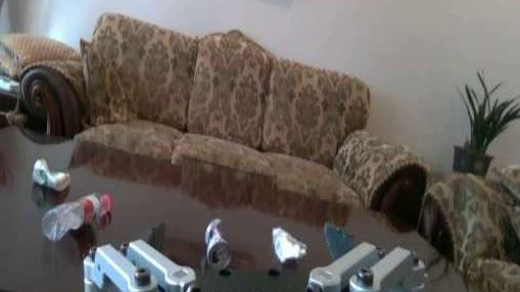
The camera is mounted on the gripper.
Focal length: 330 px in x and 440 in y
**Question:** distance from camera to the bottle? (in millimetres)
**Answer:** 739

